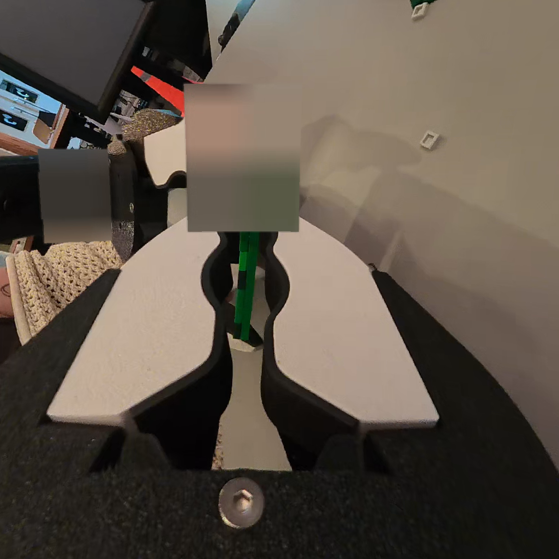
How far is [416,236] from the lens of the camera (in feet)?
0.628

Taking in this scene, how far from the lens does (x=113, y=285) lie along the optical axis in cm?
8.7

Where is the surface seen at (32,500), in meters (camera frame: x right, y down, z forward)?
(-0.034, 0.029, 0.054)

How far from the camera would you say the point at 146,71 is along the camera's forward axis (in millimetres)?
682

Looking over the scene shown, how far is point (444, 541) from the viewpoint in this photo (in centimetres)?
5.3

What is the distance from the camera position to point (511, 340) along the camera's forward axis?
0.153m

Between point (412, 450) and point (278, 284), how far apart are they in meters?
0.045

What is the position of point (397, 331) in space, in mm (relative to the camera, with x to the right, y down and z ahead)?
(23, 9, 83)

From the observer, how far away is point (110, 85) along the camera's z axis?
2.106ft

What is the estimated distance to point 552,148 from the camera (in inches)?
6.07

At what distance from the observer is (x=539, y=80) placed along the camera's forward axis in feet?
0.533

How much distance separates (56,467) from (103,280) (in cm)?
4.2

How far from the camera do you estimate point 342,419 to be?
2.67 inches

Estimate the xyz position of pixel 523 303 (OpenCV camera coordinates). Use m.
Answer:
(0.087, 0.006, 0.152)
